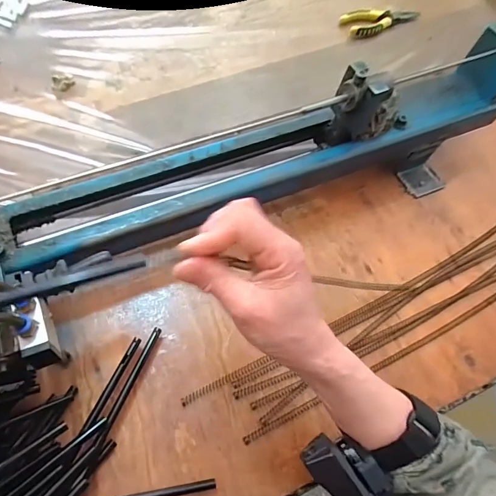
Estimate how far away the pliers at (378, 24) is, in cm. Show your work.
Opposite edges: (339, 17), (417, 17)
True size across the line of sight ~ 14.2 cm
Size in the image = 417 - 339 = 78 px
Focal length ~ 360 px
Distance from the camera = focal length * true size / size in the image = 360 * 14.2 / 78 = 65.5 cm
